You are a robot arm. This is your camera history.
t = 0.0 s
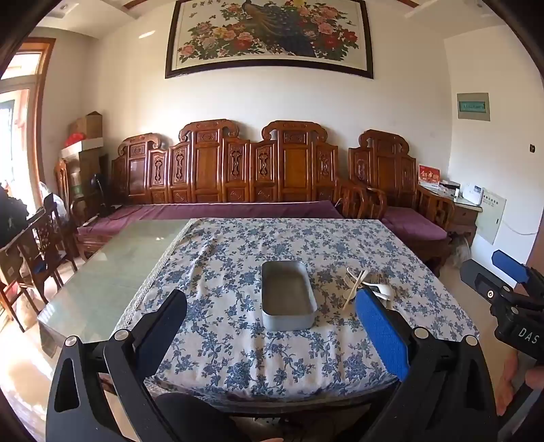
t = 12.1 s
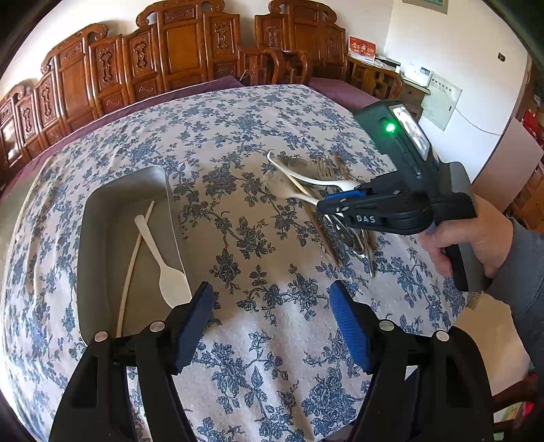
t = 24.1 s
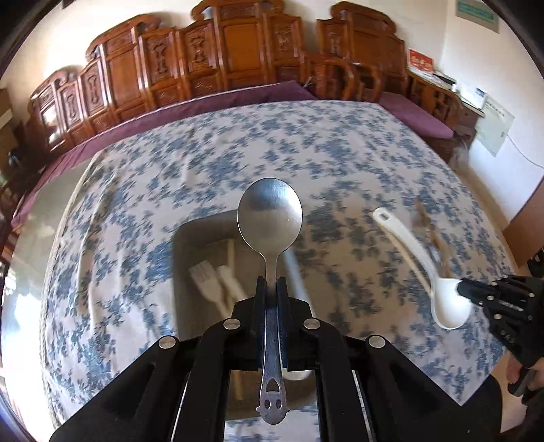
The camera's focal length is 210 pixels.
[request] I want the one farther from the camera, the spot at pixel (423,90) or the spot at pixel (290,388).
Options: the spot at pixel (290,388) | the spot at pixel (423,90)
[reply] the spot at pixel (423,90)
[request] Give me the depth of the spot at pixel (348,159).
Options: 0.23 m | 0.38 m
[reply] 0.38 m
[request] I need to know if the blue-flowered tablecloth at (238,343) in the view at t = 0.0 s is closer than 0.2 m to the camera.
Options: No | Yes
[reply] No
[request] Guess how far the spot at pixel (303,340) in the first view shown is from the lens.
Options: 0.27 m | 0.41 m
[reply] 0.41 m
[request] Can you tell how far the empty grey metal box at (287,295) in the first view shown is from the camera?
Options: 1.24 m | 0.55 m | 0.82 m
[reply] 0.55 m
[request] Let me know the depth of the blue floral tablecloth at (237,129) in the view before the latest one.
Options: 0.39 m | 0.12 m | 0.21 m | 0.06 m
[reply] 0.39 m
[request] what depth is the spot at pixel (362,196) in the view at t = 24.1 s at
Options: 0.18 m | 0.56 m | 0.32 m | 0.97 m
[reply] 0.32 m
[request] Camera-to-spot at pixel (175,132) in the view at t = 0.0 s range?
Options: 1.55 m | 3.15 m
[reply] 1.55 m
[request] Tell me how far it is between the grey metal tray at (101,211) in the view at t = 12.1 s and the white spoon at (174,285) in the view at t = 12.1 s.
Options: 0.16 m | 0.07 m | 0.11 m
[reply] 0.16 m
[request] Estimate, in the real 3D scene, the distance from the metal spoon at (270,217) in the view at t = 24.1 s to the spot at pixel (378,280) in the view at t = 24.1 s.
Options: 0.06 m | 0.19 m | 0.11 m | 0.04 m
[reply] 0.19 m
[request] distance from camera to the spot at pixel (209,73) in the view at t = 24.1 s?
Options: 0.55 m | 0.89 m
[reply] 0.89 m
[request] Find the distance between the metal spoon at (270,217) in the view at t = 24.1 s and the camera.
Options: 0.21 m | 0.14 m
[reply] 0.14 m
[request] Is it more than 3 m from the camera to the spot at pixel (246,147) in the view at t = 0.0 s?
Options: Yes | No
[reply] No
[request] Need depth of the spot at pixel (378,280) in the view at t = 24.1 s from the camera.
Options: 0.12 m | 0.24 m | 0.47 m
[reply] 0.24 m
